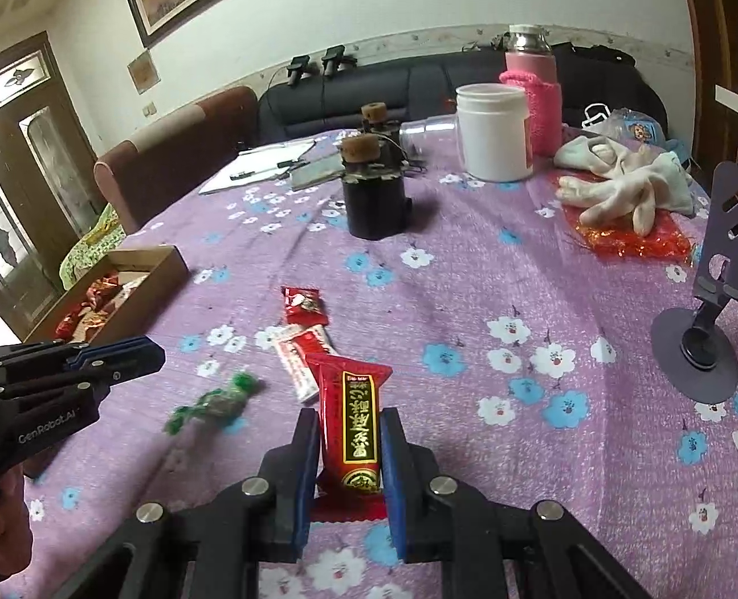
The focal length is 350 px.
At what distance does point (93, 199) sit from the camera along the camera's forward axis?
2.520 metres

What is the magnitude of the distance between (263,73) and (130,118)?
4.743 ft

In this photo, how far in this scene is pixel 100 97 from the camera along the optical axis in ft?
6.571

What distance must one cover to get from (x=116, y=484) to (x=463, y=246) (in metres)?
0.327

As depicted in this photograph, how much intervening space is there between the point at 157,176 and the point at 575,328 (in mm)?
1622

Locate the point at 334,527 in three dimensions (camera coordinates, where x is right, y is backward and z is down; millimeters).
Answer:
(-15, -143, 110)

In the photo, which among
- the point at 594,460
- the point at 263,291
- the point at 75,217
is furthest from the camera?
the point at 75,217

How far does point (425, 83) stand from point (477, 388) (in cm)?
138.5

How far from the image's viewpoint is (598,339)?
0.171m

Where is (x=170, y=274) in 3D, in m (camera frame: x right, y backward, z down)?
(-0.220, -0.346, -0.032)

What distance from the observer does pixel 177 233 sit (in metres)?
0.470

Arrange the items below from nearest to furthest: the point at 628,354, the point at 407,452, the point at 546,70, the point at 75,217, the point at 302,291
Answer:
1. the point at 407,452
2. the point at 628,354
3. the point at 302,291
4. the point at 546,70
5. the point at 75,217

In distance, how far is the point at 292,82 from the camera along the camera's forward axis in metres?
1.448

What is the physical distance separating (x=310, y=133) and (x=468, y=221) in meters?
1.428

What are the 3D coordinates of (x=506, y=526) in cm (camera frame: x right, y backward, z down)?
(3.1, -6.1, 4.9)

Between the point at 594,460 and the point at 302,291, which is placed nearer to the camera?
the point at 594,460

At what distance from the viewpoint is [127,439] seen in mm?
204

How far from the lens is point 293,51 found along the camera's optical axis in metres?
1.480

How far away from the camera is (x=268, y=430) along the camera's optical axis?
7.63 inches

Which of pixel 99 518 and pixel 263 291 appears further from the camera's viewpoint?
pixel 263 291

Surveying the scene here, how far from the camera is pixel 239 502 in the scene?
0.209ft

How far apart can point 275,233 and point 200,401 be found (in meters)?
0.214

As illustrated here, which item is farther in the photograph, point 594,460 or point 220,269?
point 220,269
